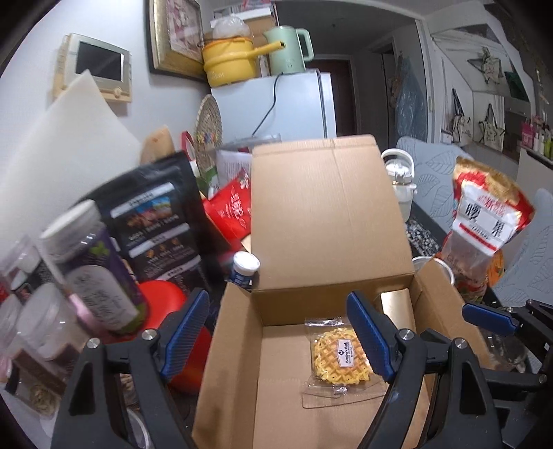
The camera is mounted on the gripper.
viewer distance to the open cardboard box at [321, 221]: 29 centimeters
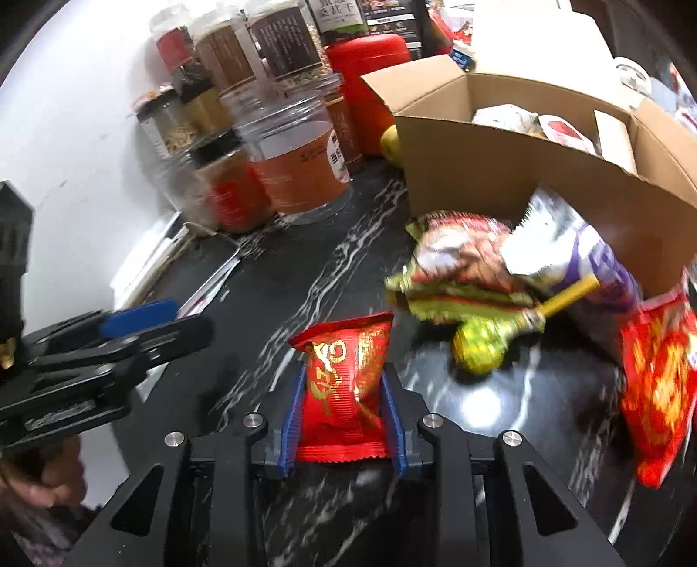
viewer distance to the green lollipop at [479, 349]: 11 centimeters
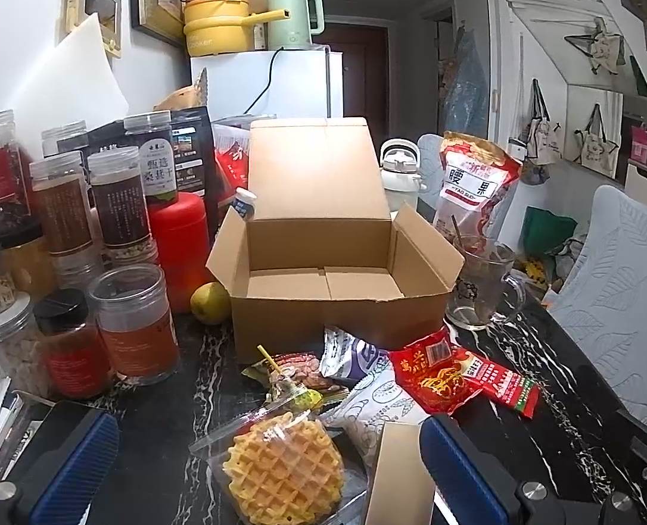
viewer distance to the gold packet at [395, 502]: 20 centimeters
